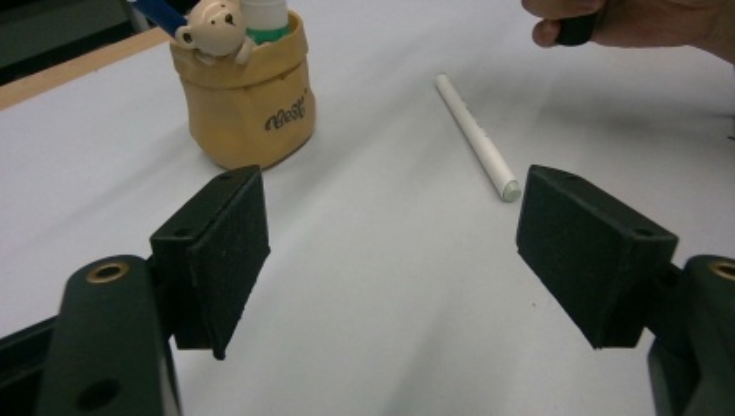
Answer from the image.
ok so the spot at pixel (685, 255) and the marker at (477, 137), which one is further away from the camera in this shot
marker at (477, 137)
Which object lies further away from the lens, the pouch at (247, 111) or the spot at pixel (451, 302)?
pouch at (247, 111)
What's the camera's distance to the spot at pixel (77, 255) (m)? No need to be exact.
0.20
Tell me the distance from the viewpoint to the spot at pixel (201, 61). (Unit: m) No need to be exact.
0.19
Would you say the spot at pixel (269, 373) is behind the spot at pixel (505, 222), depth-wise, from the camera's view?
No.
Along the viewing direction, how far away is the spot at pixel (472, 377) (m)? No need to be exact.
0.16
